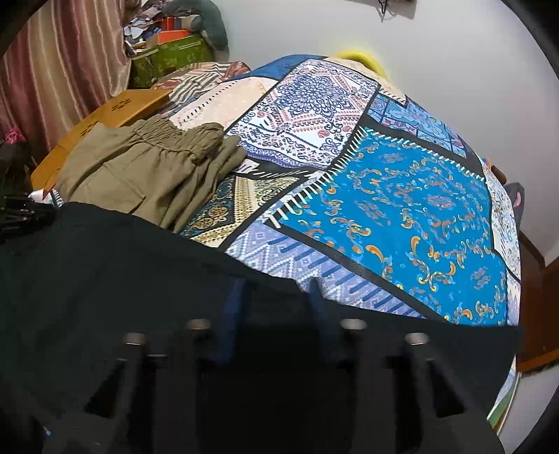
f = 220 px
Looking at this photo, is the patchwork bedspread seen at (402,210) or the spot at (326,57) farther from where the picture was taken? the spot at (326,57)
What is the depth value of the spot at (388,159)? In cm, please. ~24.9 cm
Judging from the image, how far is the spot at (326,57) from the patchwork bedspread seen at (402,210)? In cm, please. ~46.0 cm
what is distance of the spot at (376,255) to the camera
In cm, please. ~14.4 cm
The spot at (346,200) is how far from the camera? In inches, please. ~7.4 in
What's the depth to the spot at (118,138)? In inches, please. ~10.2 in
